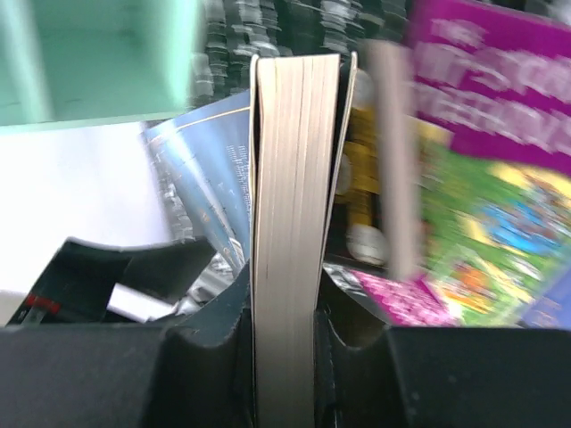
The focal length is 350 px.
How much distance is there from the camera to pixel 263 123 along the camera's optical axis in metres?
0.084

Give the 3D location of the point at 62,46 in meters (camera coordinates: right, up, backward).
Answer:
(-0.334, 0.252, -0.508)

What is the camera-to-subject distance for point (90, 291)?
264 mm

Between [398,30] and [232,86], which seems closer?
[398,30]

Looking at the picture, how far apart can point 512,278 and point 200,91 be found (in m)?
0.432

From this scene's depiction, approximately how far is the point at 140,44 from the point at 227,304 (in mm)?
614

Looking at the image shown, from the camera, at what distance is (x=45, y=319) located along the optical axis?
0.230 m

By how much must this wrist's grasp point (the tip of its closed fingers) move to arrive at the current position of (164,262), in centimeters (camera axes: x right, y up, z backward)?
(-9.9, -1.7, -13.4)

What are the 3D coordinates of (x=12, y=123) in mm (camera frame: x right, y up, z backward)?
(-304, 104, -380)

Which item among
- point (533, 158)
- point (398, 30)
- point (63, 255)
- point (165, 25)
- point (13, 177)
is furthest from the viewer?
point (13, 177)

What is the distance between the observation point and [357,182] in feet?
0.630

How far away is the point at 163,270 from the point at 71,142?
54.1 cm

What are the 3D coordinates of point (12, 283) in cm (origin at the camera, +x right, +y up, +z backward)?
(-52.3, -12.4, -65.4)

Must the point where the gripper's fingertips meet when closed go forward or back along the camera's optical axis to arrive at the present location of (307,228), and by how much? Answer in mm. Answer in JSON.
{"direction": "back", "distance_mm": 61}

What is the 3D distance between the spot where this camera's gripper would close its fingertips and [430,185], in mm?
119

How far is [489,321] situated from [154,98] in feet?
1.576

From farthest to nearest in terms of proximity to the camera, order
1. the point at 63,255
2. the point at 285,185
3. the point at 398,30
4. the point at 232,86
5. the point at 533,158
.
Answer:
the point at 232,86 → the point at 63,255 → the point at 398,30 → the point at 533,158 → the point at 285,185

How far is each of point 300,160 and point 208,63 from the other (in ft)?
1.360

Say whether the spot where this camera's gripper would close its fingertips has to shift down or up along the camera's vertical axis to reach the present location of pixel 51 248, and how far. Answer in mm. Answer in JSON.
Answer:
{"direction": "down", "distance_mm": 41}

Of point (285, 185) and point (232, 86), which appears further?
point (232, 86)

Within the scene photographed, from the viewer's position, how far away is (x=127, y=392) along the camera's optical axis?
3.5 cm

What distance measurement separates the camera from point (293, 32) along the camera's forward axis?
31.2cm

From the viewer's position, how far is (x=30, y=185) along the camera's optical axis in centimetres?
64.7

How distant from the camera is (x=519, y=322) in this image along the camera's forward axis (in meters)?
0.185

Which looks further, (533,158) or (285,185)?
(533,158)

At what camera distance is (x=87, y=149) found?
2.277 feet

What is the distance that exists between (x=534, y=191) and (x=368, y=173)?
8.0cm
